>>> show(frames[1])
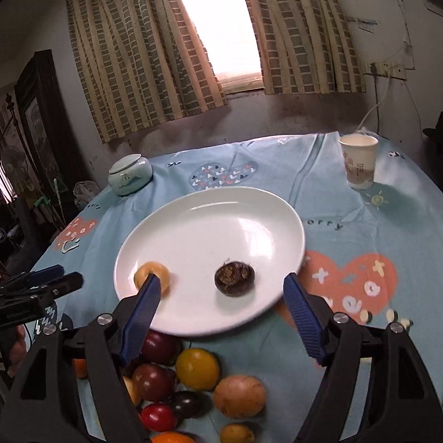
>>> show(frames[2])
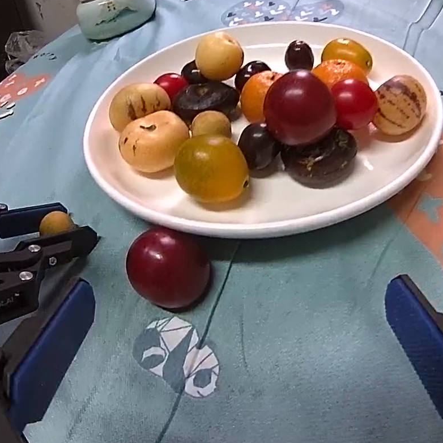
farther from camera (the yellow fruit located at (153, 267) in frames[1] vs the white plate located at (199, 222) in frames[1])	The white plate
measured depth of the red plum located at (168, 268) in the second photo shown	15.0 cm
